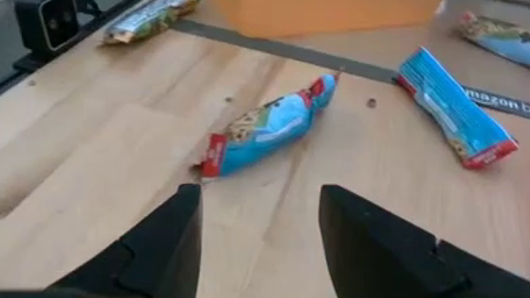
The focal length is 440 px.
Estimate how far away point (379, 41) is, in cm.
45.3
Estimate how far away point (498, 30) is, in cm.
44.0
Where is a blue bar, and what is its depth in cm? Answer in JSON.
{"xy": [454, 106], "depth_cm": 32.8}
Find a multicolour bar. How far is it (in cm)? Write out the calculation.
Position in the image: (268, 124)
Opposite edges: (259, 107), (281, 147)
Apparent size = sqrt((281 - 259)**2 + (147 - 107)**2) = 46 px
Actual size ~ 3.2 cm
Distance from the camera = focal length * actual size / apparent size = 440 * 3.2 / 46 = 30.6 cm
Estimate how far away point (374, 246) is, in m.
0.076
